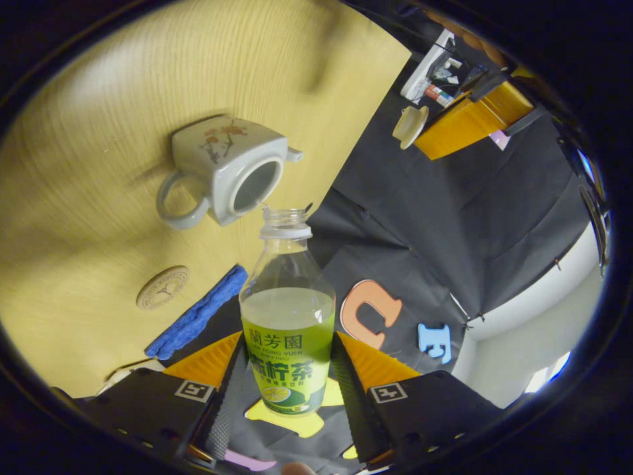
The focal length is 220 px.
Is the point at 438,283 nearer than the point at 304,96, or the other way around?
the point at 304,96

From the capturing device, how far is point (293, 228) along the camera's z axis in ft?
0.38

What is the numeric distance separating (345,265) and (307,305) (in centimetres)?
79.0

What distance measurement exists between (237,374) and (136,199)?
149 mm

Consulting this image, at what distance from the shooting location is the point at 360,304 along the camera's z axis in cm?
82.1

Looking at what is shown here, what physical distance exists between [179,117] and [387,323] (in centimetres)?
101.3

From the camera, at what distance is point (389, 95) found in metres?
0.80

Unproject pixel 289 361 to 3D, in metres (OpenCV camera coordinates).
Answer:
(-0.013, 0.080, 0.100)

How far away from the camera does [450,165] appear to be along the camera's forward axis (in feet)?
2.97

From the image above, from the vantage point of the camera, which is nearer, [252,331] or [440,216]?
[252,331]

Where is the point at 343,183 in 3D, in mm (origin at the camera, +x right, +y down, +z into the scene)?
(157, -343, 1139)

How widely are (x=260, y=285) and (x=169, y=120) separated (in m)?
0.13

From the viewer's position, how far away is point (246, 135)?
0.349ft

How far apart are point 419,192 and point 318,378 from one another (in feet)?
3.58

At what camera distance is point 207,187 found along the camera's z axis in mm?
100

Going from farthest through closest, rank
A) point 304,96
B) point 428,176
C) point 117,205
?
point 428,176 → point 304,96 → point 117,205

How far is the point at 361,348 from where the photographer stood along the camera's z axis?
0.355ft

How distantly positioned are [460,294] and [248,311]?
163.6 cm

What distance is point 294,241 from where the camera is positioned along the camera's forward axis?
4.63 inches

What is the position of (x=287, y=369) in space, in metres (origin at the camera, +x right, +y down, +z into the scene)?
(-0.014, 0.087, 0.100)

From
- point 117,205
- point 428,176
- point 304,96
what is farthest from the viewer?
point 428,176

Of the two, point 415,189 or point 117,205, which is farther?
point 415,189

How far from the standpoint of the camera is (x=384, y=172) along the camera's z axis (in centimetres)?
100.4
